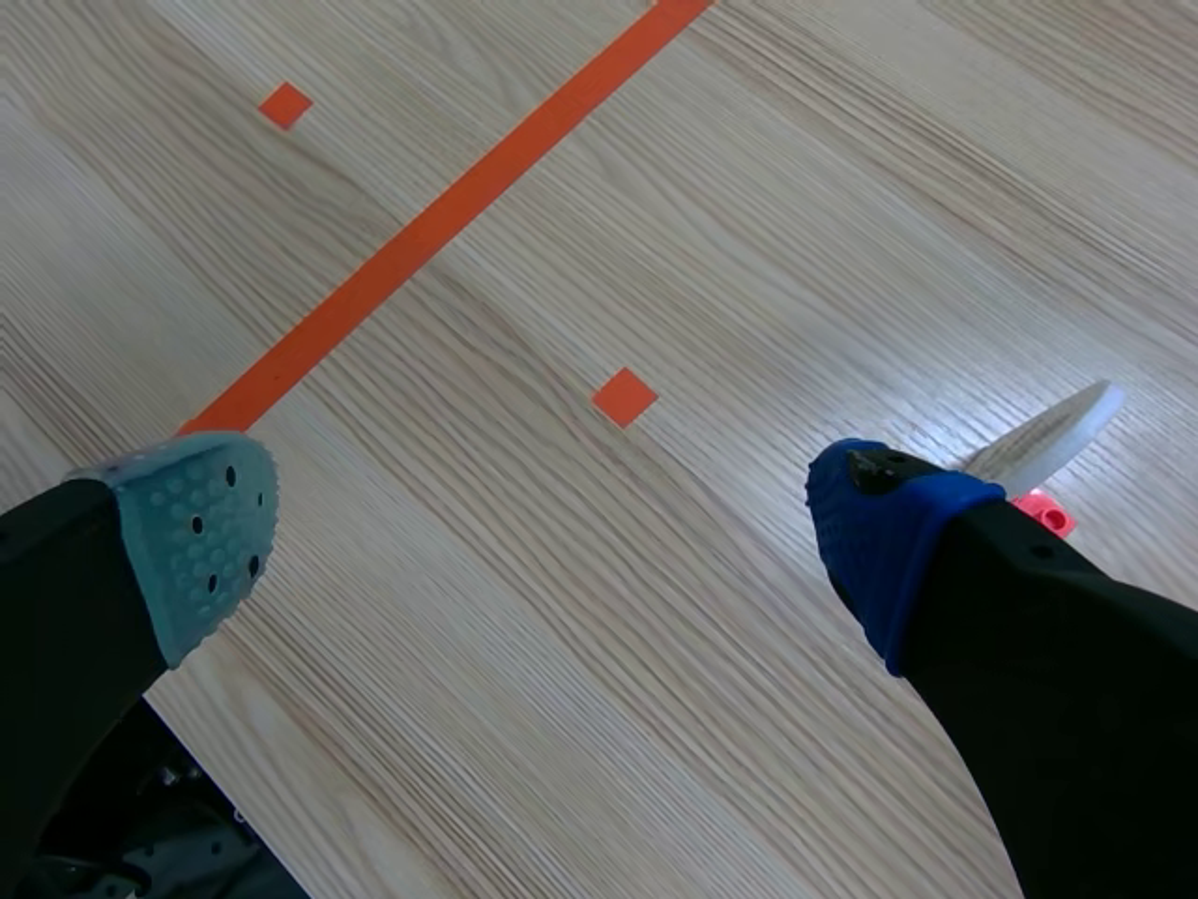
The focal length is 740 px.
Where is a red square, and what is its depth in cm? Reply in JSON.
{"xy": [626, 394], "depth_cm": 29.8}
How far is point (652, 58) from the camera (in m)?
0.343
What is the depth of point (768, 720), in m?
0.263
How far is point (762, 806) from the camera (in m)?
0.255
